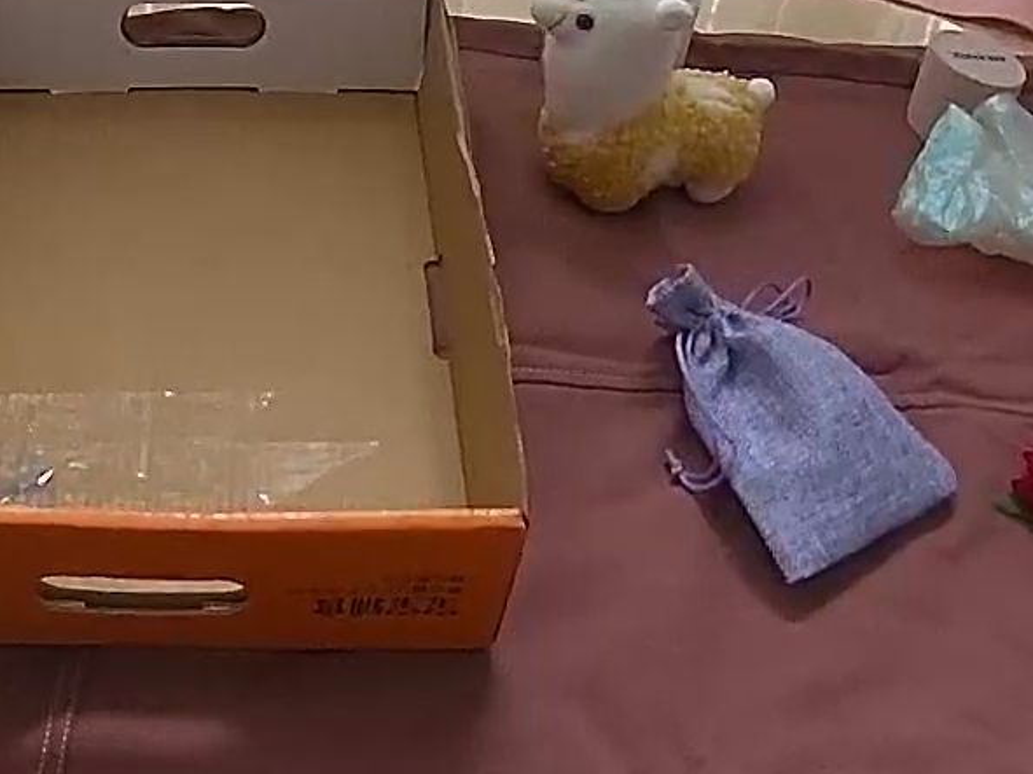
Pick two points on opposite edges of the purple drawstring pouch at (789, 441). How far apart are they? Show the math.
Actual size ≈ 12.5 cm
Edge pixels: (660, 282), (872, 543)
Size in the image = √((872 − 660)² + (543 − 282)²) = 336 px
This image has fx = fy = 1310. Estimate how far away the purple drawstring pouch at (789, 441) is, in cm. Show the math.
Distance from the camera = focal length × actual size / size in the image = 1310 × 12.5 / 336 = 48.7 cm
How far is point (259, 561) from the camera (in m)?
0.37
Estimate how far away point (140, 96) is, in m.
0.60
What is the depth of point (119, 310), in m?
0.51
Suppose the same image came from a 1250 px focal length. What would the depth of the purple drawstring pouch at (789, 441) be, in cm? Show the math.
Distance from the camera = focal length × actual size / size in the image = 1250 × 12.5 / 336 = 46.5 cm
